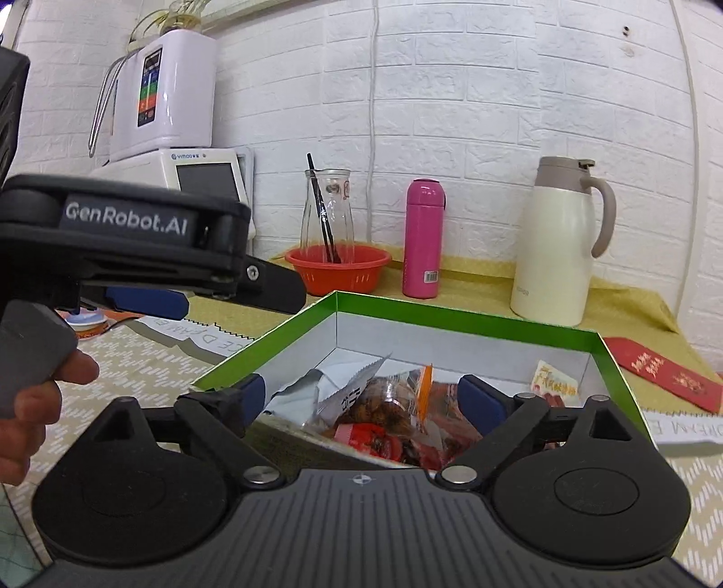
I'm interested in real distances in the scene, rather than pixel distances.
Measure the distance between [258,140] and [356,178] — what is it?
270 mm

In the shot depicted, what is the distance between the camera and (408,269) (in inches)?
22.53

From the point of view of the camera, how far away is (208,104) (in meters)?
0.622

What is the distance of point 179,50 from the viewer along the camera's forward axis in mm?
490

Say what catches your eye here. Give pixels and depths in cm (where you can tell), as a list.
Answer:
- red envelope (664, 373)
- small yellow packet (554, 378): 28.2 cm

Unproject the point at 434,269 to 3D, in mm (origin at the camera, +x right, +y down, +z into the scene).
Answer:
(120, -42, 561)

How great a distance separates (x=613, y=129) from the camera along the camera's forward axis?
0.429 m

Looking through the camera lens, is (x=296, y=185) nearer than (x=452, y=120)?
No

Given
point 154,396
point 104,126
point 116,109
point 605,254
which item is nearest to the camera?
point 154,396

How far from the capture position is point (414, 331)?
1.115 feet

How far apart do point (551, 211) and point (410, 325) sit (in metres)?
0.293

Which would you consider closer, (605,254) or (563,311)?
(563,311)

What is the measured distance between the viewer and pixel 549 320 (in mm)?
465

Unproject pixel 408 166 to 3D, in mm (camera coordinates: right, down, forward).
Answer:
(86, -242, 605)

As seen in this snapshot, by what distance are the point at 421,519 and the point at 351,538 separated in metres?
0.012

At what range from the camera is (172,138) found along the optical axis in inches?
22.05

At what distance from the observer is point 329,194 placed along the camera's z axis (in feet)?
1.767

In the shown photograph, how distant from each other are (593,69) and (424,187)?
1.385ft
